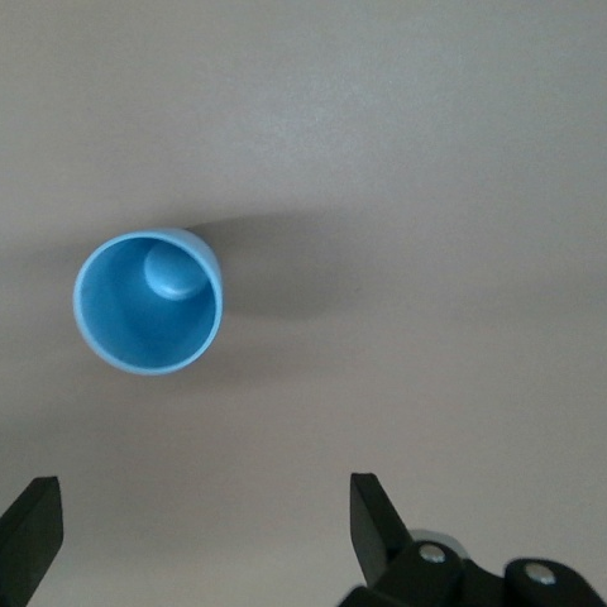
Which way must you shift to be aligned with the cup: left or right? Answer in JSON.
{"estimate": "left"}

